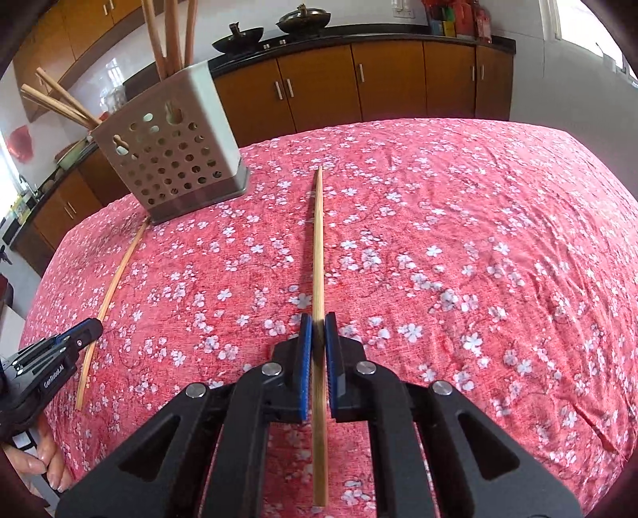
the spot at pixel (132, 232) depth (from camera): 260 mm
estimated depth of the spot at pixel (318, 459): 83 mm
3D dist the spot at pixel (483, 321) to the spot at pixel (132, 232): 380 mm
